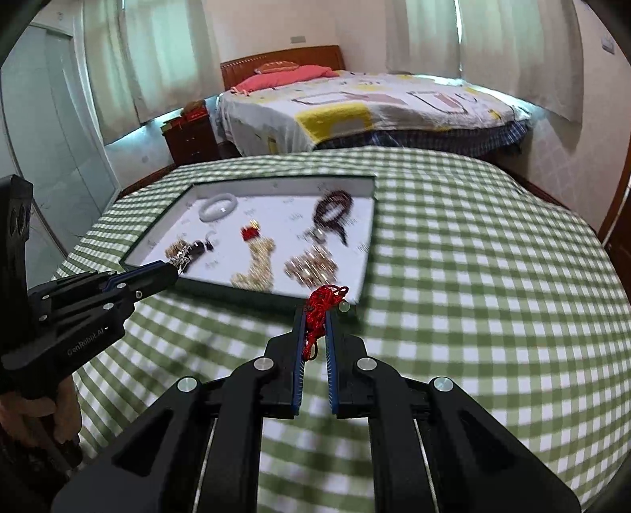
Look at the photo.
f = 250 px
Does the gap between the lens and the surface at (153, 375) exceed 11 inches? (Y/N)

N.

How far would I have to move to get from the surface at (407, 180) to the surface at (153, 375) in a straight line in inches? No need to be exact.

17 inches.

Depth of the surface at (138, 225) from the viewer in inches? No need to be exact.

16 inches.

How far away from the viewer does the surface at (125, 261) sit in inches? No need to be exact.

11 inches.

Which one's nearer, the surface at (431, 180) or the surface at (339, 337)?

The surface at (339, 337).

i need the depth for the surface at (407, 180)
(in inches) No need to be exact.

14 inches.

